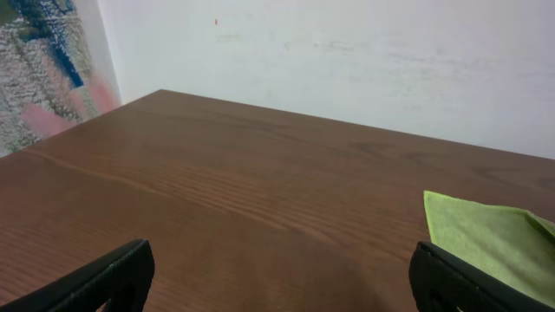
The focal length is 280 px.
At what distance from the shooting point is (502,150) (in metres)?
0.54

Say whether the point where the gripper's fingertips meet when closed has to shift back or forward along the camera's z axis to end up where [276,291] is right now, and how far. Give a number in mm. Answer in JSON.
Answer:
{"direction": "forward", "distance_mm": 172}

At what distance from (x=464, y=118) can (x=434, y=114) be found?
0.186ft

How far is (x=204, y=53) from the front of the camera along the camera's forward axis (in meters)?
0.69

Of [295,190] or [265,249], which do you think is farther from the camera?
[295,190]

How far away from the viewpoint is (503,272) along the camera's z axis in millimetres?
296

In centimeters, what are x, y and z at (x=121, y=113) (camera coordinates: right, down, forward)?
(-33.8, -9.0, 59.7)

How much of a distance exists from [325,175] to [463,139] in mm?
353

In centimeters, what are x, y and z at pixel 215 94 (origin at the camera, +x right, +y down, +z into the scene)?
(-16.9, -16.0, 73.6)

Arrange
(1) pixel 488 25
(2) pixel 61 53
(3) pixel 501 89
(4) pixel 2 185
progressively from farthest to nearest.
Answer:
(2) pixel 61 53 > (3) pixel 501 89 > (1) pixel 488 25 > (4) pixel 2 185

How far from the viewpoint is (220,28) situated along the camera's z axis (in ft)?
2.14

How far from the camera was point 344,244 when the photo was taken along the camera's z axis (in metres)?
0.32

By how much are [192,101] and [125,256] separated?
0.64 metres

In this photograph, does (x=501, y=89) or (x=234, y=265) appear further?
(x=501, y=89)

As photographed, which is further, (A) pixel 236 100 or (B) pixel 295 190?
(A) pixel 236 100

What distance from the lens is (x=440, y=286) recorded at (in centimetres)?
7.9

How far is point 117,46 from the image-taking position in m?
0.77

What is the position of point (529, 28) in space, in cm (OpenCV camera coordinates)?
(42.3, -21.7, 47.4)

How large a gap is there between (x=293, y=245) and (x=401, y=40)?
45.4 centimetres

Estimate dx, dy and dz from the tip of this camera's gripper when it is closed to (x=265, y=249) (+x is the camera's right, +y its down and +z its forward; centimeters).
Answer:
(-1.5, 6.9, 21.5)

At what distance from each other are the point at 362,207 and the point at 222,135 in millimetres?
290

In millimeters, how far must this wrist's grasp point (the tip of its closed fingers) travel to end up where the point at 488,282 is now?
58

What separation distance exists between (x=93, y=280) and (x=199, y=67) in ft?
2.35

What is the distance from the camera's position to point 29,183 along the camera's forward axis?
38.5cm

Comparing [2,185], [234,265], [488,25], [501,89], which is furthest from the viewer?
[501,89]

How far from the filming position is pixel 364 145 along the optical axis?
52.7 centimetres

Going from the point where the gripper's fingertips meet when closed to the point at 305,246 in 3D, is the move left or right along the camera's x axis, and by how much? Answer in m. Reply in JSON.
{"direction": "right", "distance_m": 0.029}
